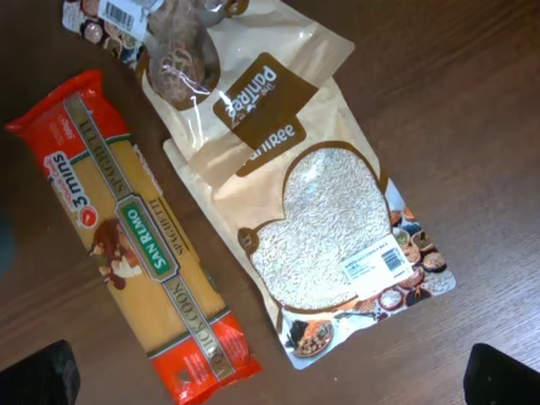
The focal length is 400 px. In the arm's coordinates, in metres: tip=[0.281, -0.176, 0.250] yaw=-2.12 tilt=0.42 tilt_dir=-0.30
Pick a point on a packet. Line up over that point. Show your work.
Packet: pixel (72, 129)
Where the gripper would land: (305, 254)
Error right in the image ≈ -0.202 m
Error up in the image ≈ 0.106 m
Image right, in the arm's axes = (cos(yaw), sin(yaw)) = (cos(-2.12), sin(-2.12)) = (-0.522, -0.853)
Image up, in the arm's axes = (-sin(yaw), cos(yaw)) = (0.853, -0.522)
Move = error right · image right + error up · image up = -0.202 · (-0.522, -0.853) + 0.106 · (0.853, -0.522) = (0.196, 0.117) m
Goal = tip + move = (0.281, -0.176) + (0.196, 0.117) = (0.477, -0.059) m
Length of the move = √(0.196² + 0.117²) = 0.228 m
Already lined up (within 0.02 m)? 0.228 ≥ 0.02, so no
